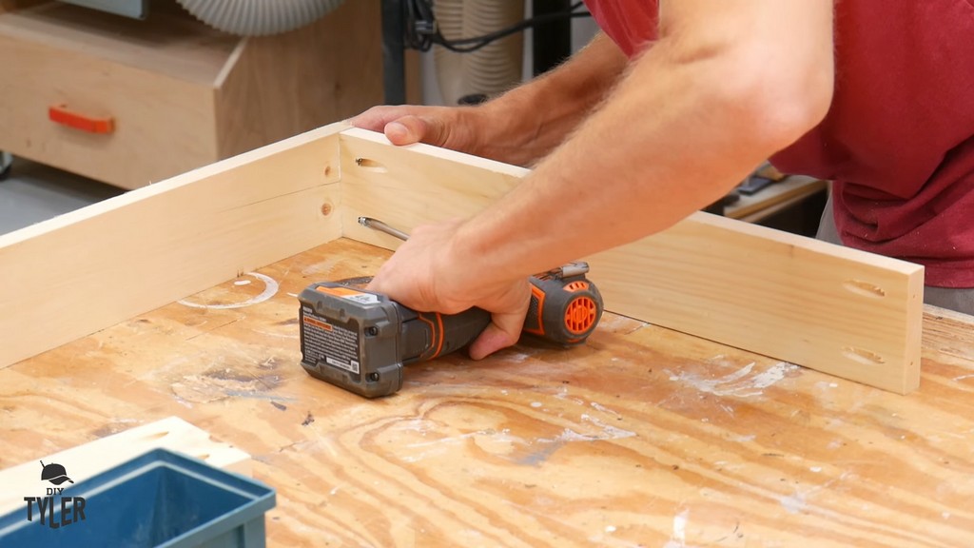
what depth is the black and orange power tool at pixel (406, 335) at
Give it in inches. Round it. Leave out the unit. 47
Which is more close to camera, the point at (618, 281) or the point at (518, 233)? point at (518, 233)
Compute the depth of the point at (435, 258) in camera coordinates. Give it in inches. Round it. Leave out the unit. 47
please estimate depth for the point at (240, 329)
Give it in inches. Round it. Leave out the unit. 51
